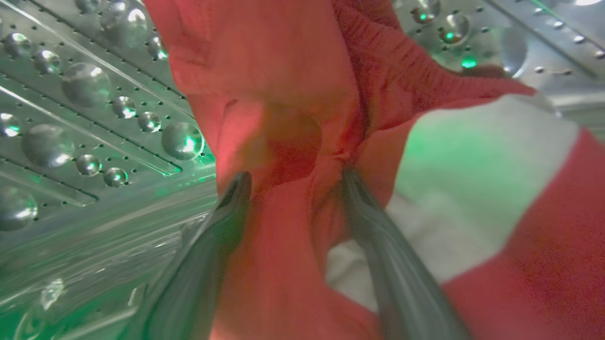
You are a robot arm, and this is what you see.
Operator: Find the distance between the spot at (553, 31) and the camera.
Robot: 187 millimeters
